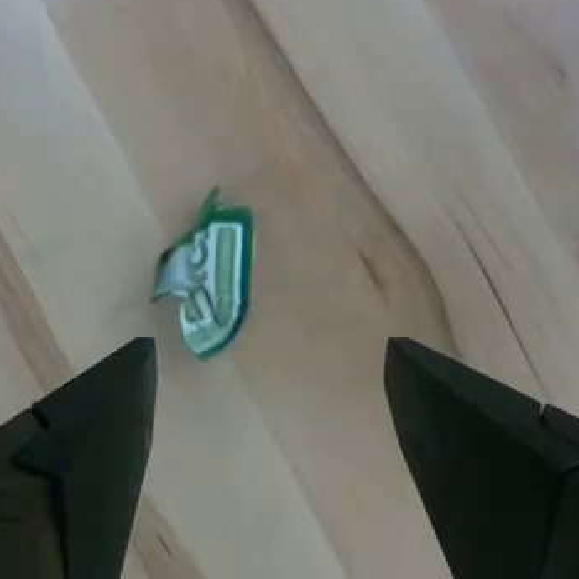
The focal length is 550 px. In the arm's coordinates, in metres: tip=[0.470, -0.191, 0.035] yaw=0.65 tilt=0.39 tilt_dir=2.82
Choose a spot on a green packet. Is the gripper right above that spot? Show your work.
Green packet: at (208, 291)
Spot straight below the gripper: (304, 338)
Offset right in the picture ≈ -0.024 m
Offset up in the picture ≈ 0.013 m
Picture right, in the arm's axes = (cos(yaw), sin(yaw)) = (cos(0.65), sin(0.65)) = (0.796, 0.605)
Picture up, in the arm's axes = (-sin(yaw), cos(yaw)) = (-0.605, 0.796)
Move = offset right × picture right + offset up × picture up = -0.024 × (0.796, 0.605) + 0.013 × (-0.605, 0.796) = (-0.027, -0.004) m
New position = tip + move = (0.470, -0.191) + (-0.027, -0.004) = (0.443, -0.195) m
Distance to move = √((-0.027)² + (-0.004)²) = 0.027 m
Lined up (within 0.02 m)? 0.027 ≥ 0.02, so no
